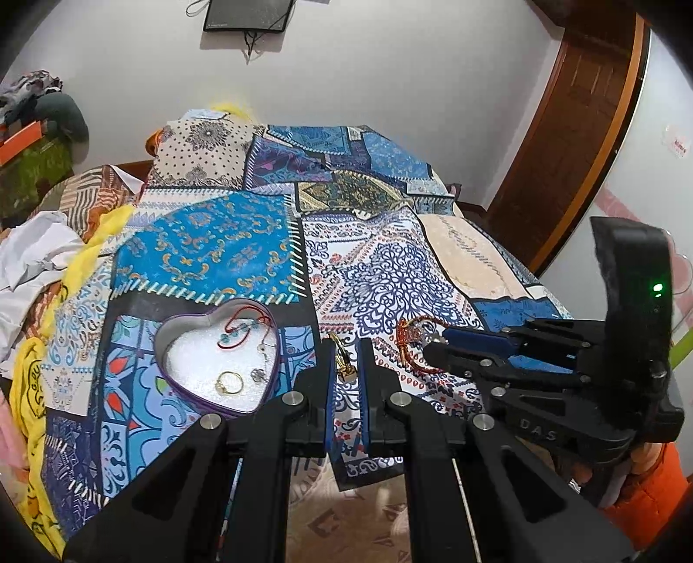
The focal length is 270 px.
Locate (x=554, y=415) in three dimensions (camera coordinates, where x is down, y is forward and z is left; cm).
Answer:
(5.9, 8.0, -9.1)

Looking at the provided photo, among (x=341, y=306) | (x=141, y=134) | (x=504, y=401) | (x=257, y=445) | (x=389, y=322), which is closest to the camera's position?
(x=257, y=445)

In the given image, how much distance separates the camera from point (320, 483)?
11.8 cm

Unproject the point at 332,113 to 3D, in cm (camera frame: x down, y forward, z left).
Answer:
(-93.8, 128.2, 7.8)

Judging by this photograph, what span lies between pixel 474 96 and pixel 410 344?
74.94 inches

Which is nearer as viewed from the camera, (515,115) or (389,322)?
(389,322)

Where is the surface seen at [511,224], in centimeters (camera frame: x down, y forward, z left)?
(-45.0, 179.1, -129.8)

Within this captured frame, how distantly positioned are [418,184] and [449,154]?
1.291 meters

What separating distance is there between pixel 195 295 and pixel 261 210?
0.638ft

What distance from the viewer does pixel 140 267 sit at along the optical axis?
0.213 m

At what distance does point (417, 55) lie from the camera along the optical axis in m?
1.086

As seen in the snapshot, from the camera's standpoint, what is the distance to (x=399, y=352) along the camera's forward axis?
0.659 ft

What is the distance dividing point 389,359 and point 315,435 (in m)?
0.134

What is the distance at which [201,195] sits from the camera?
45.7 cm

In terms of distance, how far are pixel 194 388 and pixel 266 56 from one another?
1.453 m

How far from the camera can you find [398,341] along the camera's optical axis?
20.6cm

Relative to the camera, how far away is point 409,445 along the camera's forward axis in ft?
0.203

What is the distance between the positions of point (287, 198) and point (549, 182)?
74.49 inches

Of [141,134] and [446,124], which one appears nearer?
[141,134]

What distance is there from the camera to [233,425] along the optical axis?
0.222ft

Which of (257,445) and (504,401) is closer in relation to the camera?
(257,445)

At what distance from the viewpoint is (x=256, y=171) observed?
1.811ft

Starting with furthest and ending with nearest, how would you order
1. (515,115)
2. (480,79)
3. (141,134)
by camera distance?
(515,115) → (480,79) → (141,134)
